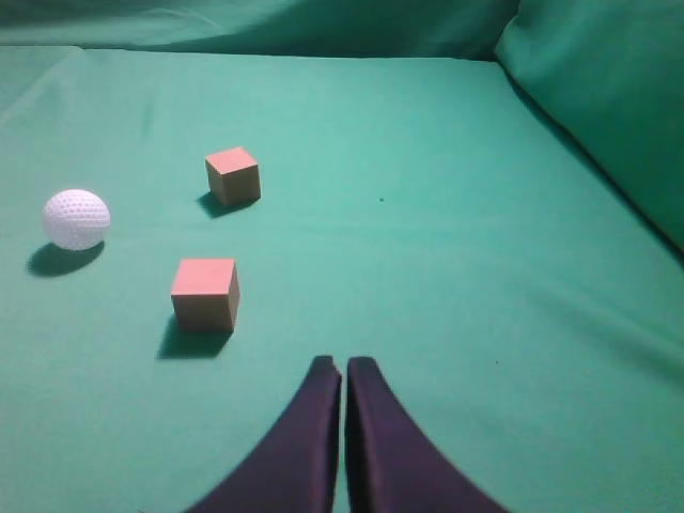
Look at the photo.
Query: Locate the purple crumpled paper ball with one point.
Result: Not in this picture.
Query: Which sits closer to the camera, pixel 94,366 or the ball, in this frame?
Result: pixel 94,366
